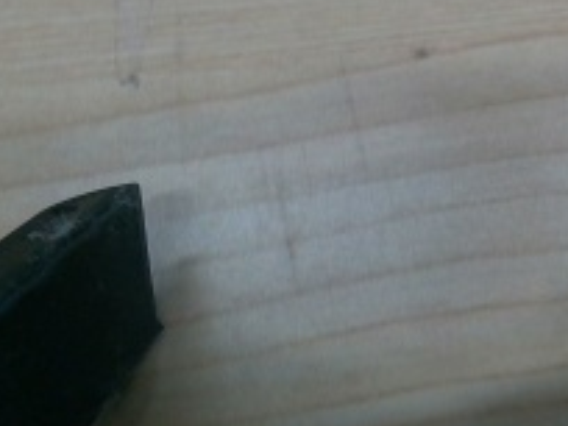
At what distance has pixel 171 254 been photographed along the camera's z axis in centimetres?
10.5

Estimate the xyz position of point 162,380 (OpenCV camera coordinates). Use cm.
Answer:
(-1.8, 2.5, 9.8)

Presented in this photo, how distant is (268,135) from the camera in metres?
0.11

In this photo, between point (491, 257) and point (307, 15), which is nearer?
point (491, 257)

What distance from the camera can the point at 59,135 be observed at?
0.12m

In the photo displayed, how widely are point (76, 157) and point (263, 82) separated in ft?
0.12

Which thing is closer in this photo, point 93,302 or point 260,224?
point 93,302

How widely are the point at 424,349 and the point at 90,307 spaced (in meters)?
0.05

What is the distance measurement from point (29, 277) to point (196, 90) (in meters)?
0.06

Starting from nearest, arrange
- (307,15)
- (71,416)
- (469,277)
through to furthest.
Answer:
(71,416) → (469,277) → (307,15)

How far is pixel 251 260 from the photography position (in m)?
0.10

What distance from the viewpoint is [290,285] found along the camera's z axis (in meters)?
0.10

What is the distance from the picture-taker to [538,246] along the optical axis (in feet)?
0.31

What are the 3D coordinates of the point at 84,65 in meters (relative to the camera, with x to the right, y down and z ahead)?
(-0.037, -0.028, 0.122)

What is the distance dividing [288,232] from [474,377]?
0.04 metres

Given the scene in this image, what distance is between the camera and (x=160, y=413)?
0.10 m

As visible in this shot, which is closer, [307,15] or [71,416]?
[71,416]

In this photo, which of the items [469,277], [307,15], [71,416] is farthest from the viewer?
[307,15]

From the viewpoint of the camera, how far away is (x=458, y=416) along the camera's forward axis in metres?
0.09

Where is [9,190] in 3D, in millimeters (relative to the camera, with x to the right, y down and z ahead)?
(-47, -4, 114)

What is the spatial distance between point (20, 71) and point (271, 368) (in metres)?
0.07

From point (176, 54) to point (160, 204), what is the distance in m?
0.03

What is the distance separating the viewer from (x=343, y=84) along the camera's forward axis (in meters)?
0.11
